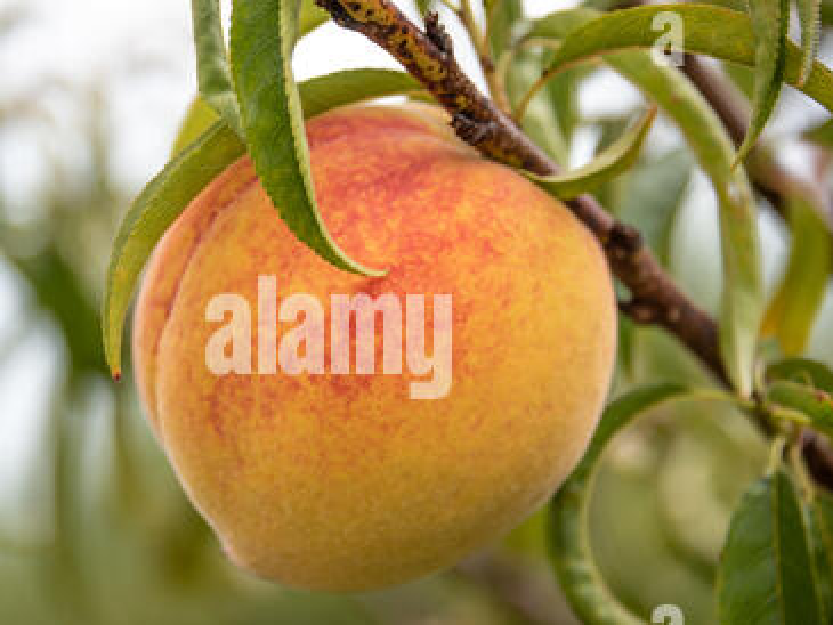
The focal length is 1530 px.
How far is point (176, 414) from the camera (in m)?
0.23
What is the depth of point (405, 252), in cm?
21.6
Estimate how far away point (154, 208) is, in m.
0.21
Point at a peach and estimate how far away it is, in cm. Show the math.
Position in the image: (361, 425)
Edges: (183, 484), (580, 224)
Size in the image = √((580 - 183)² + (484 - 224)²) = 475 px
Real size ≈ 6.9 cm
Distance from the camera = focal length × real size / size in the image = 1530 × 6.9 / 475 = 22.2 cm
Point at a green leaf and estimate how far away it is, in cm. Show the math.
Position in the image: (731, 208)
Edges: (644, 53), (749, 391)
Size in the image = √((749 - 644)² + (391 - 53)²) = 354 px
Real size ≈ 5.9 cm
Distance from the camera = focal length × real size / size in the image = 1530 × 5.9 / 354 = 25.5 cm
